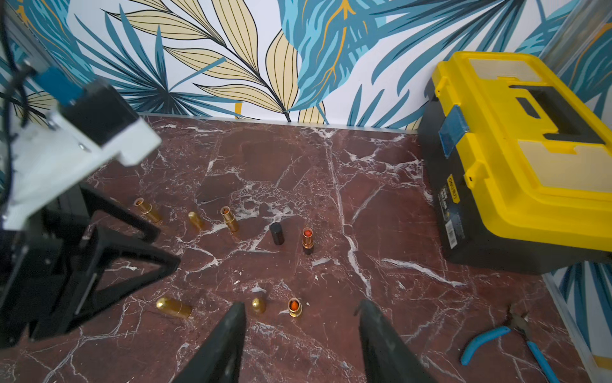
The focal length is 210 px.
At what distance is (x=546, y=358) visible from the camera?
0.29 metres

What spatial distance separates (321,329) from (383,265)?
14.4 centimetres

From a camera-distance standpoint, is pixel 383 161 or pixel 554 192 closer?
pixel 554 192

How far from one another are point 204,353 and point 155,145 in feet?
0.48

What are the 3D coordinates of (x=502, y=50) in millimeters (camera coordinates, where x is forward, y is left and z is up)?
(431, -406, 259)

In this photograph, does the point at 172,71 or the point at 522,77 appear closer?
the point at 522,77

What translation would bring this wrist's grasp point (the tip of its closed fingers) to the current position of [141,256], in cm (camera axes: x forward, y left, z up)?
(7.0, 12.3, 0.2)

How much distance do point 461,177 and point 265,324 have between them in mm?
367

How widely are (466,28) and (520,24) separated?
0.295 ft

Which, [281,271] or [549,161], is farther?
[281,271]

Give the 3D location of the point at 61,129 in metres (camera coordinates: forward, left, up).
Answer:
(0.132, 0.147, 0.034)

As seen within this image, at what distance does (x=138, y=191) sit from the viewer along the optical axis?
0.49 m

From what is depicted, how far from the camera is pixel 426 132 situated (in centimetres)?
48.5

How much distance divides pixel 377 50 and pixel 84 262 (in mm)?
554

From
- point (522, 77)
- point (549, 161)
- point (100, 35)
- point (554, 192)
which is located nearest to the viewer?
point (554, 192)

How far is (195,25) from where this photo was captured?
48.3 cm

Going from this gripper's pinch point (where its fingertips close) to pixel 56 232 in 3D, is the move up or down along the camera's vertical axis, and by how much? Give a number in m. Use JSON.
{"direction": "up", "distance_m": 0.025}

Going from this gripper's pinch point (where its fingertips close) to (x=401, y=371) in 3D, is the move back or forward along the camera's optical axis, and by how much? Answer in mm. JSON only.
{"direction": "back", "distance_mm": 35}

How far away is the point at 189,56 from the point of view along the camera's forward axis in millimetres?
536

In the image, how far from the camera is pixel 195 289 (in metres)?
0.36

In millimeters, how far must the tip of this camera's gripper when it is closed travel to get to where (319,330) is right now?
270

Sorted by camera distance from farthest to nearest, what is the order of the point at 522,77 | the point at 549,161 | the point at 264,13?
the point at 264,13 → the point at 522,77 → the point at 549,161

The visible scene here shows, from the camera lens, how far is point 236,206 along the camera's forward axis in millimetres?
453

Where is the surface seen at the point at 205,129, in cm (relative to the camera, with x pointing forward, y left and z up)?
(60.2, 26.5, 15.4)

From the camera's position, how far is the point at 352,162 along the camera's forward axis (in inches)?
19.97

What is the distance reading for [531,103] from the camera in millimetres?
317

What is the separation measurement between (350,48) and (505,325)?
1.749 ft
